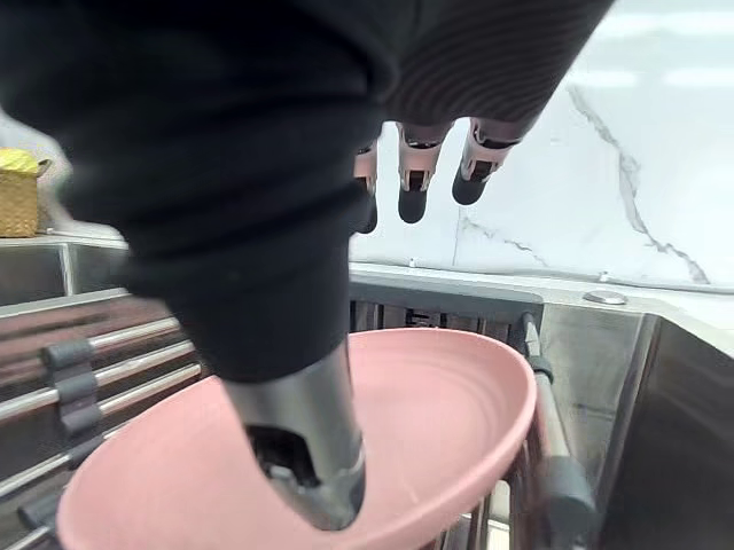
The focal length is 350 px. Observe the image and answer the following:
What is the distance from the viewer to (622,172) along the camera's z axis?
34.1 cm

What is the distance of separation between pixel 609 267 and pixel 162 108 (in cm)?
41.6

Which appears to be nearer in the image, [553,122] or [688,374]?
[688,374]

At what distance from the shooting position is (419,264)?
1.394 ft

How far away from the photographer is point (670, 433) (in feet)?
0.634

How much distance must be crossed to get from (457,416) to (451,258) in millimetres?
266

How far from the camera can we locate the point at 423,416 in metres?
0.178

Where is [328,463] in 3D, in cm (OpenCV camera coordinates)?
(-0.6, 3.6, 7.2)

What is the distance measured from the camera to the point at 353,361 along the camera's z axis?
0.229m

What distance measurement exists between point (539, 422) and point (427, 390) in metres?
0.087

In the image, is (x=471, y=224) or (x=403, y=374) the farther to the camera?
(x=471, y=224)

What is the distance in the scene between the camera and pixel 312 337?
59 millimetres

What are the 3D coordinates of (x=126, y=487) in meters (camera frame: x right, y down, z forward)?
(-0.092, 0.079, 0.138)

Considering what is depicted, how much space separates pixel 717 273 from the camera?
0.321 meters

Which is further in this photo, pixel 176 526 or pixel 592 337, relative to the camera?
pixel 592 337

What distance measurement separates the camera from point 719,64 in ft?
1.002

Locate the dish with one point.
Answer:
(459, 401)

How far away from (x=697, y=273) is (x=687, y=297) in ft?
0.094
